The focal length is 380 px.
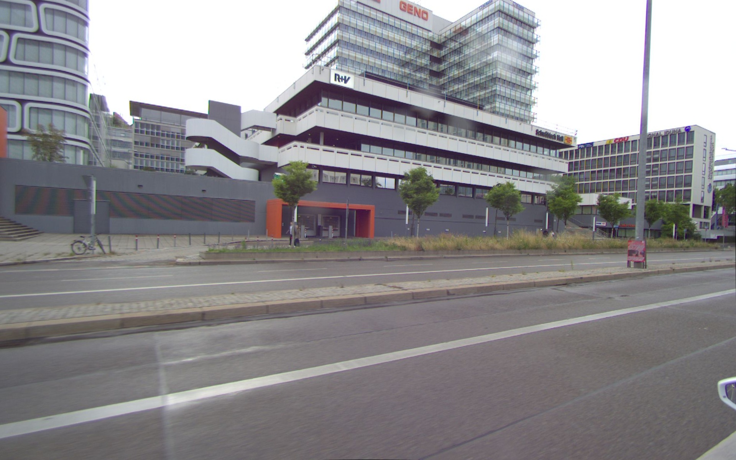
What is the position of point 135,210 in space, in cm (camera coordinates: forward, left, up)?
(3386, 2107, 195)

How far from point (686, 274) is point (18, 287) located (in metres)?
21.4

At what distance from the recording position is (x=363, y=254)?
21.7 meters

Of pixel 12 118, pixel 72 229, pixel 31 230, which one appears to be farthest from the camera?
pixel 12 118

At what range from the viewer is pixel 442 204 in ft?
176

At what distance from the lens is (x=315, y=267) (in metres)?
15.6

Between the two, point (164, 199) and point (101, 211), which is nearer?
point (101, 211)

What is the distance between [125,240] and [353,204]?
2154cm

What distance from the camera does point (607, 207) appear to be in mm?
41686

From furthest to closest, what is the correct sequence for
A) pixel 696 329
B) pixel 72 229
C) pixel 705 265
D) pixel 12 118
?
pixel 12 118 > pixel 72 229 > pixel 705 265 > pixel 696 329

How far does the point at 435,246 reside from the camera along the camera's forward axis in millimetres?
25216

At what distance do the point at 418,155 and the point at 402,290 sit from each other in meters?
44.3

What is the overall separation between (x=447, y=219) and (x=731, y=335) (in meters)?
48.9

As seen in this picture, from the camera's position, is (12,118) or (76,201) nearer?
(76,201)

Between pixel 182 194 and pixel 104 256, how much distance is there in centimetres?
1905

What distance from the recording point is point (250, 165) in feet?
166

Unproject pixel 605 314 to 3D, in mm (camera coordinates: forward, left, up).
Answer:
(7126, -4441, -1482)

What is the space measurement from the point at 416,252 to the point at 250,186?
73.5 feet

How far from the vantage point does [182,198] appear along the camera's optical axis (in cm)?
3581

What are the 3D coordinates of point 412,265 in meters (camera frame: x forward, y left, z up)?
(16.45, -1.80, -1.38)

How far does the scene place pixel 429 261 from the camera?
19.5 meters

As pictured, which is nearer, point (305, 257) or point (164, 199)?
point (305, 257)

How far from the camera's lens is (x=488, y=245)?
28.0 metres
